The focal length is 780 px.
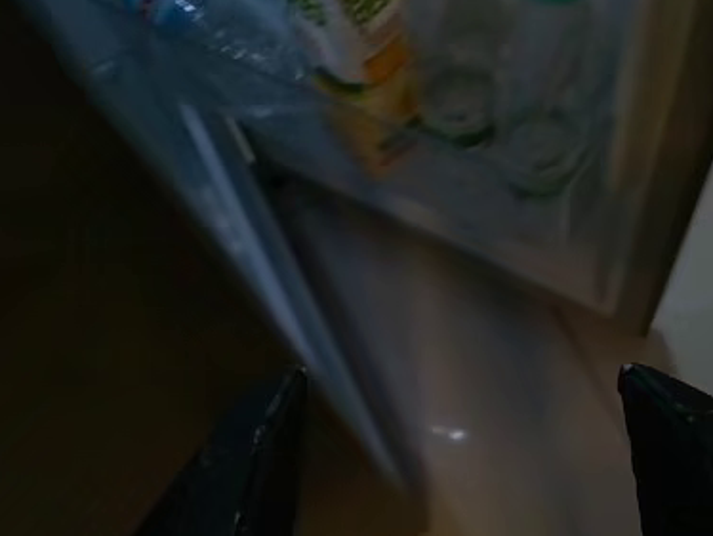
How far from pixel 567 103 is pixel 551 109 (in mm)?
10

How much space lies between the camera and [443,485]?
0.79 meters

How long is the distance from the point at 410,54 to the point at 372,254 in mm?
389

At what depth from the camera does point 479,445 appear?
0.80 metres

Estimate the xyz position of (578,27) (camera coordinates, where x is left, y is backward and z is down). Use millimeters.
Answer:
(-129, -463, -139)

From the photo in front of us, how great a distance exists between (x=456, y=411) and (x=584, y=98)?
408mm

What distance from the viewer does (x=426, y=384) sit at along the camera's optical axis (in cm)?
83.6

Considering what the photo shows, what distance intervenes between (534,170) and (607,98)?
7.2 cm

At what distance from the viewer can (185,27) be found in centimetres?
68.0

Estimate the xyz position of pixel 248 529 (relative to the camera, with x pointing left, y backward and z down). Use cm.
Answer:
(1.0, -7.7, 2.5)

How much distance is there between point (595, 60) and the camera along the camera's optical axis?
1.572ft

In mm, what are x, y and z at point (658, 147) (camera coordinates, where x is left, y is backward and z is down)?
(-187, -484, -74)

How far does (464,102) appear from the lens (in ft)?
1.78

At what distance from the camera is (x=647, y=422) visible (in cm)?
9.7

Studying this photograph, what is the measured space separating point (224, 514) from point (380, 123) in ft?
1.80

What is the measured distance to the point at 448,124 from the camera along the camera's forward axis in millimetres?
562

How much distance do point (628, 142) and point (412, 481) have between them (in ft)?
1.45

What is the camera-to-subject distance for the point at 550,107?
51.0 cm
